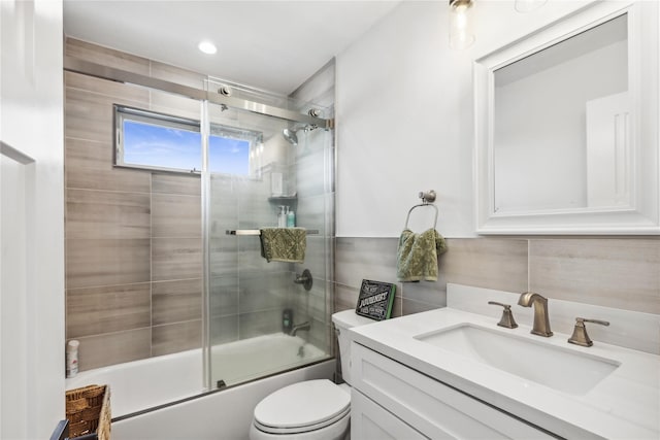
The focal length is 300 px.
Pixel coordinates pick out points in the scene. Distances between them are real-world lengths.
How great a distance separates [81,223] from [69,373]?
3.10 feet

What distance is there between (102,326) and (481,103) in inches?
102

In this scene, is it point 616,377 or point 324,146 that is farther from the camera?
point 324,146

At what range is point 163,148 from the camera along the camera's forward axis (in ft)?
7.50

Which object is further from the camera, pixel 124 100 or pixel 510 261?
pixel 124 100

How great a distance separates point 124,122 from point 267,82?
1124 mm

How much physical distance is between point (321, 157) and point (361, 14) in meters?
0.87

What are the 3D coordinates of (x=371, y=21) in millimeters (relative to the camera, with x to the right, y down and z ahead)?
(249, -1186, 1791)

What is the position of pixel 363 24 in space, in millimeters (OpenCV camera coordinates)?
(203, -1184, 1816)

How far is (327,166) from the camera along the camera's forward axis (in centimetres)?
213

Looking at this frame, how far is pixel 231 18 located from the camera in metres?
1.76

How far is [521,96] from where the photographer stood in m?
1.13

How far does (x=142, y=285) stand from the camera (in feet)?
7.09

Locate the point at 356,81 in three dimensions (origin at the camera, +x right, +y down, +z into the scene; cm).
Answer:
(17, -90, 197)

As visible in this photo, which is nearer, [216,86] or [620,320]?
[620,320]

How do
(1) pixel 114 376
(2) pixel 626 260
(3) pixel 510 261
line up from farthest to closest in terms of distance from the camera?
(1) pixel 114 376 → (3) pixel 510 261 → (2) pixel 626 260

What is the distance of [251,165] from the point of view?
5.83 feet

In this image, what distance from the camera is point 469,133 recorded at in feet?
4.17

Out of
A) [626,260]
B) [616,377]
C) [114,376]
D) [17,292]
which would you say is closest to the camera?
[17,292]

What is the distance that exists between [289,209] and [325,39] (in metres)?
1.14

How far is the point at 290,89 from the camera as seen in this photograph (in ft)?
8.68

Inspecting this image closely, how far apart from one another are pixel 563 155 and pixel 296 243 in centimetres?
138

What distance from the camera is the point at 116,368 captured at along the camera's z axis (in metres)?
2.01
